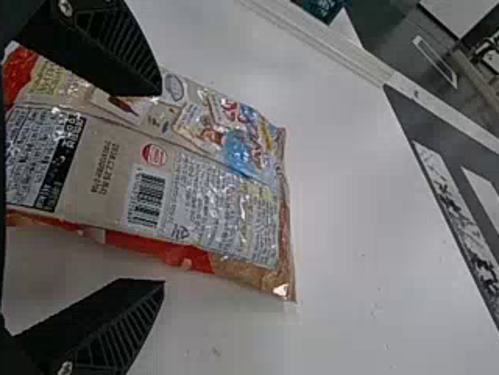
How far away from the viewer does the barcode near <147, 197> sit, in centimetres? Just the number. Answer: 19.2
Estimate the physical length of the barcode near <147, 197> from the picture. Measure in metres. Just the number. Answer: 0.029
